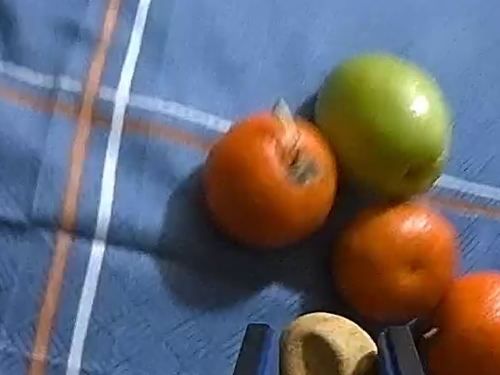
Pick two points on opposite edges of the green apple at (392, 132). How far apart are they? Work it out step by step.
Physical size ≈ 4.4 cm
Edge pixels: (351, 58), (425, 190)
Apparent size = sqrt((425 - 351)^2 + (190 - 58)^2) = 151 px
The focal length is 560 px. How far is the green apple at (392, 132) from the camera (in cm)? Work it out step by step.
Distance from the camera = focal length * physical size / apparent size = 560 * 4.4 / 151 = 16.3 cm
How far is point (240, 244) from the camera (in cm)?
15.9
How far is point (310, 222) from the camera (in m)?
0.148
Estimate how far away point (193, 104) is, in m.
0.165
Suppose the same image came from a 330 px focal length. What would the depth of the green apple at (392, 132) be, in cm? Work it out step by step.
Distance from the camera = focal length * physical size / apparent size = 330 * 4.4 / 151 = 9.6 cm
